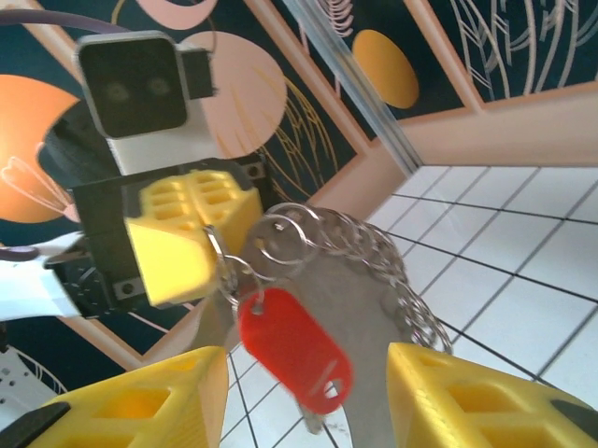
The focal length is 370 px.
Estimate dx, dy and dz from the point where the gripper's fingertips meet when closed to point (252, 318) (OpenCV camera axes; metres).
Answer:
(-0.016, -0.006, 0.021)

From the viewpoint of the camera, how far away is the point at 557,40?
44.4 cm

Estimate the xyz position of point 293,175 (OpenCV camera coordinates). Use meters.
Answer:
(-0.011, -0.116, 0.829)

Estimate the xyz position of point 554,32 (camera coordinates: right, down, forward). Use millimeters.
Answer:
(308, -236, 440)

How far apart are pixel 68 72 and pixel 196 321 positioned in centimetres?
54.4

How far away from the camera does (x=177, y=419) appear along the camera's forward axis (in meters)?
0.060

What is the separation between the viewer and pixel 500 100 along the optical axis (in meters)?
0.574

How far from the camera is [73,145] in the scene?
236 millimetres

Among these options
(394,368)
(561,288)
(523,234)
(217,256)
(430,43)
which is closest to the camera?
(394,368)

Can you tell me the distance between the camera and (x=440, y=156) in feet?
2.646

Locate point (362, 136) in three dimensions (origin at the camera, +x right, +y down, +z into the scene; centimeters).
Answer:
(14.8, -21.3, 86.3)

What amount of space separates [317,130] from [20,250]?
632 mm

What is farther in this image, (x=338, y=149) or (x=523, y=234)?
(x=338, y=149)

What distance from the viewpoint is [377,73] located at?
2.520 ft

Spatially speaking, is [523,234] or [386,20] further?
[386,20]

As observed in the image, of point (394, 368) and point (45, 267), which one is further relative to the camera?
point (45, 267)

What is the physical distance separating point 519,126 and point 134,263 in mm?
612

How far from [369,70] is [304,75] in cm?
14.0

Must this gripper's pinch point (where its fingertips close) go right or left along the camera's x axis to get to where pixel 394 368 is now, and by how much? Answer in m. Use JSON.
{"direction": "right", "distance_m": 0.020}

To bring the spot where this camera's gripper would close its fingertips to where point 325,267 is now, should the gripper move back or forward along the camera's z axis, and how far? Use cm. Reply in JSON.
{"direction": "forward", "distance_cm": 3.7}

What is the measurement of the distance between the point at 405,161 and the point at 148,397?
0.886m

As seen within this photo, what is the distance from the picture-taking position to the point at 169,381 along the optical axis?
7.2 cm

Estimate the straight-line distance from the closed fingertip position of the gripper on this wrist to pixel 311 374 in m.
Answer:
0.031

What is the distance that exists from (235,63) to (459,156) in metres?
0.497

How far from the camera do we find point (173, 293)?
13.0cm

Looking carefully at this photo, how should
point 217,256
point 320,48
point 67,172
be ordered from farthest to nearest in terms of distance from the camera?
point 320,48
point 67,172
point 217,256

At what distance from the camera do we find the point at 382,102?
0.831 metres
